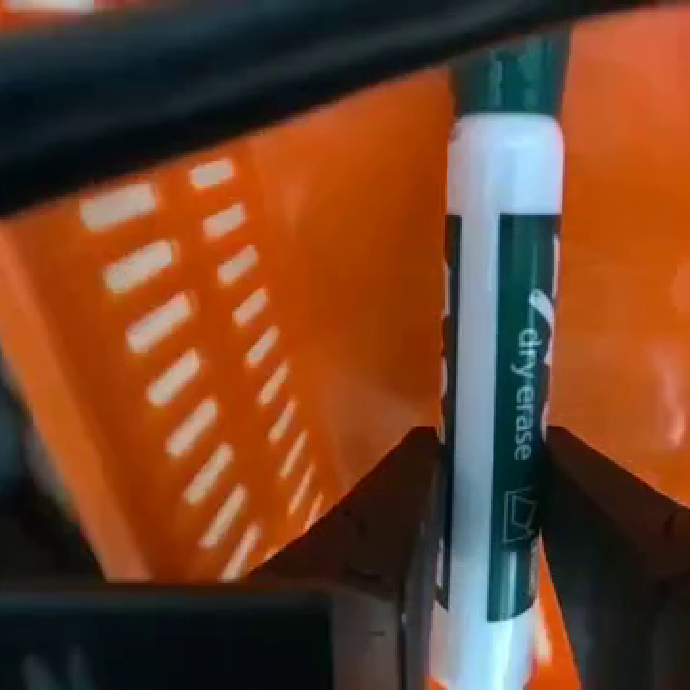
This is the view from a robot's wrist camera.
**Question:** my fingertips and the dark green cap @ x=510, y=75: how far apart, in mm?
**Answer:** roughly 62 millimetres

